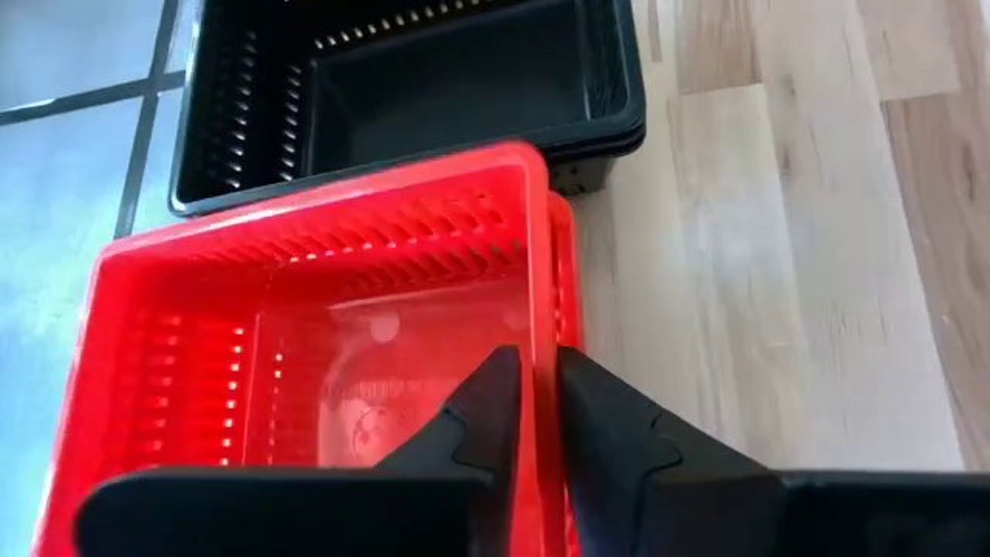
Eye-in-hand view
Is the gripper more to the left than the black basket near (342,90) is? nope
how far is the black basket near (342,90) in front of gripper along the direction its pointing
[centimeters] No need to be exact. That'd be 23cm.
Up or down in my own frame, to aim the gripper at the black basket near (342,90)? It's up.
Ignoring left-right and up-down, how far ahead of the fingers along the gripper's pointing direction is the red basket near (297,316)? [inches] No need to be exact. Looks like 3in.
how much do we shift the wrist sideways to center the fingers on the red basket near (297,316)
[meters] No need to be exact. 0.09m left or so.
